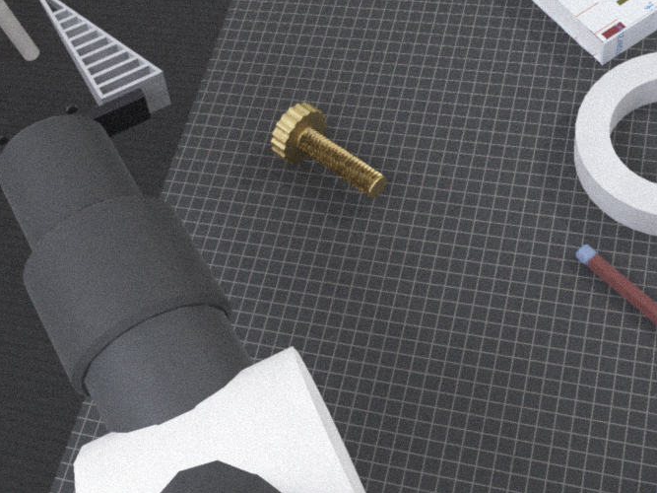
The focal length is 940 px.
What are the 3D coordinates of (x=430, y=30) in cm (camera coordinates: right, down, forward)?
(6.9, -14.6, 63.7)

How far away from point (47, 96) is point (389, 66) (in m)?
1.046

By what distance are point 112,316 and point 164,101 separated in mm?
146

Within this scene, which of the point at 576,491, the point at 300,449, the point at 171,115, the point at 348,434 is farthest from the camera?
the point at 171,115

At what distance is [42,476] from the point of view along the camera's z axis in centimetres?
123.6

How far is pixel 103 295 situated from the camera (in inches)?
14.85

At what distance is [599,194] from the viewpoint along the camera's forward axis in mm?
542

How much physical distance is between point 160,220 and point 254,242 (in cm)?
18.5

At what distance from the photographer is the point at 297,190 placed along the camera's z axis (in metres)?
0.599

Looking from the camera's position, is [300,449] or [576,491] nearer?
[300,449]

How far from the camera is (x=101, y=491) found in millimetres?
341

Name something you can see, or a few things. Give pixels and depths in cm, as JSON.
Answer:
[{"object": "pencil", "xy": [637, 298], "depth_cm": 51.4}, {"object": "bolt", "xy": [310, 142], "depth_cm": 58.2}]

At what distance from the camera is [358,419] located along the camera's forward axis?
522mm

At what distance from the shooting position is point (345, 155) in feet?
1.883

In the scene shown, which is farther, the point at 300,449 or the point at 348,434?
the point at 348,434

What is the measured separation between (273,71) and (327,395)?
0.777 feet

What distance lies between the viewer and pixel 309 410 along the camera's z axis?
34.0 centimetres

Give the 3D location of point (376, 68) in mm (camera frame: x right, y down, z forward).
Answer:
(32, -119, 631)
